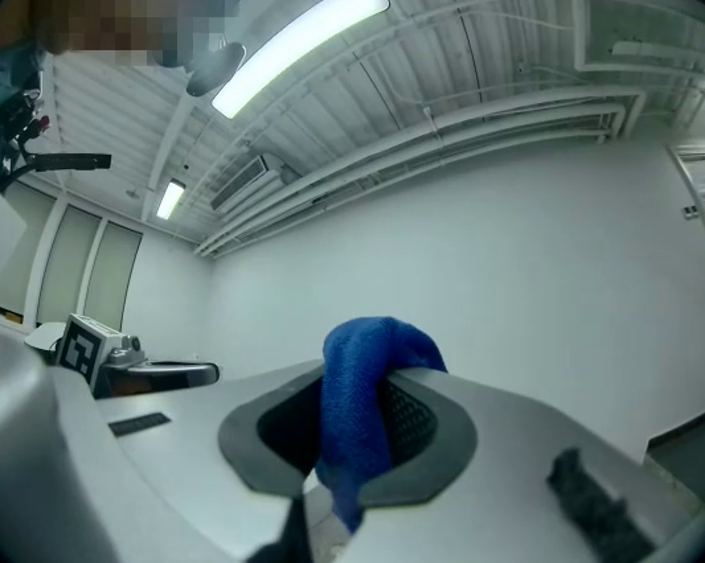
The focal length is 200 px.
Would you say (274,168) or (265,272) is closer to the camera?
(274,168)

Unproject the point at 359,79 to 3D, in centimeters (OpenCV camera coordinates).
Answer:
(5.1, -140.7, 100.2)

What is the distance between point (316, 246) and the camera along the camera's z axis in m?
2.07

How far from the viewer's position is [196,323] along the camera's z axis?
10.258 ft

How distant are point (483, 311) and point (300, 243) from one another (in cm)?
188.8

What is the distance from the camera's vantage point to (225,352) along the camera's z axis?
268.0 cm

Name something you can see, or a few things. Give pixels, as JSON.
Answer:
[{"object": "cloth", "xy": [359, 412]}]

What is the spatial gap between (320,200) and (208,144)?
1.32 m

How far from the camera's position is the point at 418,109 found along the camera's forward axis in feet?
3.95

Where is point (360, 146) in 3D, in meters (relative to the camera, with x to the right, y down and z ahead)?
(0.078, -1.272, 1.630)

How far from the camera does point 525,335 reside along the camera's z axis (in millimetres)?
977

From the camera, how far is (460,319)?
1218mm

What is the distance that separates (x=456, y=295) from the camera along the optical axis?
1.26 m

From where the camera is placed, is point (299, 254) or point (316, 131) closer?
point (316, 131)

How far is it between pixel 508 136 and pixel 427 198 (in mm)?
836

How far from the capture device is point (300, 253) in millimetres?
2181

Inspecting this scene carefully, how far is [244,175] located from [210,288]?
275.7 centimetres

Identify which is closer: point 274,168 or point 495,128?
point 495,128
